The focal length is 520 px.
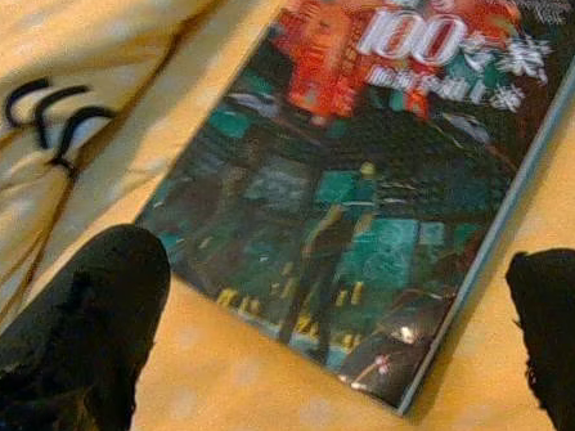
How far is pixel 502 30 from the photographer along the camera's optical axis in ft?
0.635

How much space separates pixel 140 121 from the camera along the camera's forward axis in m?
0.263

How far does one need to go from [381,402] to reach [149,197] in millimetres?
138

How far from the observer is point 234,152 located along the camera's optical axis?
22.8 centimetres

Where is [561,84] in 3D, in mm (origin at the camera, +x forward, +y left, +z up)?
(174, -93, 45)

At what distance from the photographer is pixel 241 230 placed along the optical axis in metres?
0.207

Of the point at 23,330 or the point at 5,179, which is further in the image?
the point at 5,179

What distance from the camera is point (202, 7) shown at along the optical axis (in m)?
0.271

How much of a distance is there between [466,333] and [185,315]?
10.7 cm

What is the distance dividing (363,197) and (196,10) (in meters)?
0.146

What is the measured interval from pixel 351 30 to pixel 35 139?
151 millimetres

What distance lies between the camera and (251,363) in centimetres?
18.5

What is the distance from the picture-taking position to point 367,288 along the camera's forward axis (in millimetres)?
173

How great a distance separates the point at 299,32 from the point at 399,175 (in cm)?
9.7

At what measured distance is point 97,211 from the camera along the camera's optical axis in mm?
251

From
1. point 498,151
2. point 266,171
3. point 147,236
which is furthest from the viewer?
point 266,171

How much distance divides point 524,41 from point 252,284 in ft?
0.438

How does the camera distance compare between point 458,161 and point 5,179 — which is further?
point 5,179

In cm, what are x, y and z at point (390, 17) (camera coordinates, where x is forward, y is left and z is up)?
(22.3, -4.5, 8.5)

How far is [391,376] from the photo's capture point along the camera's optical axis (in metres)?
0.155

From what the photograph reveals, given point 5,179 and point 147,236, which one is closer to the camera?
point 147,236

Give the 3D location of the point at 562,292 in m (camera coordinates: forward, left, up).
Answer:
(0.083, -0.045, -0.013)

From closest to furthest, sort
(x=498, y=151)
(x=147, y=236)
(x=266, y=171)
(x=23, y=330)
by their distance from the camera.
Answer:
(x=23, y=330) < (x=147, y=236) < (x=498, y=151) < (x=266, y=171)
